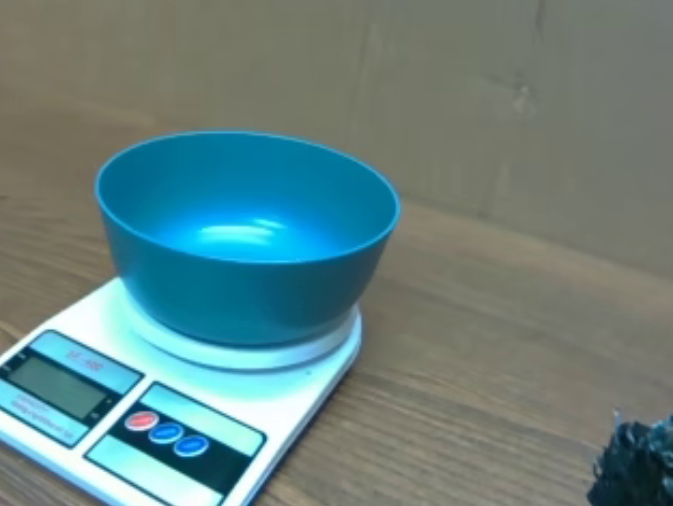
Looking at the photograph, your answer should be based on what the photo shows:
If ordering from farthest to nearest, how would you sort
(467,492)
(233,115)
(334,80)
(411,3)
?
(233,115) > (334,80) > (411,3) > (467,492)

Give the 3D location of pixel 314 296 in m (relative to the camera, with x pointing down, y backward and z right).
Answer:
(0.020, -0.341, -0.011)

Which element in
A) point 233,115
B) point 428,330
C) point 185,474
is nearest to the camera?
point 185,474

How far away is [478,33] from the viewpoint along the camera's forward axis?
597mm

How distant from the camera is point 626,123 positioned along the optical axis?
57.6 centimetres

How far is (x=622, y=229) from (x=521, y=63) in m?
0.162

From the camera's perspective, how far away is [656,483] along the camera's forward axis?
3.56 inches

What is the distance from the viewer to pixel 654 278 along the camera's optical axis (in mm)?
595

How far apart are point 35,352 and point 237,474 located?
0.434ft

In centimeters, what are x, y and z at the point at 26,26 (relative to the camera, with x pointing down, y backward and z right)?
(-28.0, -81.3, -38.5)

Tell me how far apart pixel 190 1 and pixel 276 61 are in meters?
0.119

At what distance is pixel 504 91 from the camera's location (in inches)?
23.88

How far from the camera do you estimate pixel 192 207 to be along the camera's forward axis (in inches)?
17.76

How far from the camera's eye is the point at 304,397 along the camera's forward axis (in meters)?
0.362

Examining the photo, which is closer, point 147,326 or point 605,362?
point 147,326

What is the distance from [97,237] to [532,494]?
34.0 centimetres

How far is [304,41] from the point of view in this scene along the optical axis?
667 millimetres

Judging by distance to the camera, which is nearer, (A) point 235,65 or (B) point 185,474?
(B) point 185,474

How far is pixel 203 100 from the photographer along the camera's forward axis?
0.740 m

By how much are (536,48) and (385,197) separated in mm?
265

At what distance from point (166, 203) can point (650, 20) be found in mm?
389

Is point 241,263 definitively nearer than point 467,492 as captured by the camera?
Yes

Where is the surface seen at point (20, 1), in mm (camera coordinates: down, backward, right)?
(-310, -805, -390)
